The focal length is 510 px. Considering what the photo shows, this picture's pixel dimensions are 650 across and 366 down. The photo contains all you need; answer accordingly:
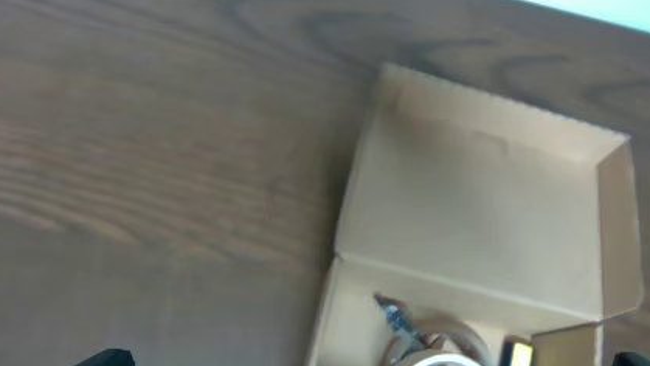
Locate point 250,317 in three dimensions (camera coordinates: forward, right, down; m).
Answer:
(0.409, -0.059, 0.108)

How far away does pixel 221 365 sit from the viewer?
394 millimetres

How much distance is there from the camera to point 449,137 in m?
0.387

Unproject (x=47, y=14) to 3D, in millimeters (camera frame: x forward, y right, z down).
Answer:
(492, -255, -155)

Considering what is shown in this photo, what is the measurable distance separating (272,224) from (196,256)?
67 millimetres

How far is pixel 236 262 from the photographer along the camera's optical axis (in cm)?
42.4

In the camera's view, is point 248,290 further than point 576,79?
No

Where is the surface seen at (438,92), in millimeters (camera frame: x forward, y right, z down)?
(375, 85, -68)

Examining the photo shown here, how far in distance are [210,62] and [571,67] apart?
1.243ft

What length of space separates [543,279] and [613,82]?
307mm

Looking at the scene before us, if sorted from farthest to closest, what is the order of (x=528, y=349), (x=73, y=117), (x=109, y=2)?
(x=109, y=2) > (x=73, y=117) > (x=528, y=349)

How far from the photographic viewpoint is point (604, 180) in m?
0.374

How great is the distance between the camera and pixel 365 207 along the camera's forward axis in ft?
1.157

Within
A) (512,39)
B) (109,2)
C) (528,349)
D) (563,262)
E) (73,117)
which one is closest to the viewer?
(563,262)

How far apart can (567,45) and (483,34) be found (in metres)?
0.098

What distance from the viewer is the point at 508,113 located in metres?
0.376

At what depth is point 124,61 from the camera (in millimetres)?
482

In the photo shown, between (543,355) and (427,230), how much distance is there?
15.2cm

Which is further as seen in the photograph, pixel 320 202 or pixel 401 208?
pixel 320 202

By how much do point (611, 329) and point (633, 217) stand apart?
14.9 centimetres

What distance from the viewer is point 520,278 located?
1.117 feet

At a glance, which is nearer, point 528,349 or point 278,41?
point 528,349

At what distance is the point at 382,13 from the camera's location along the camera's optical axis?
1.746 ft
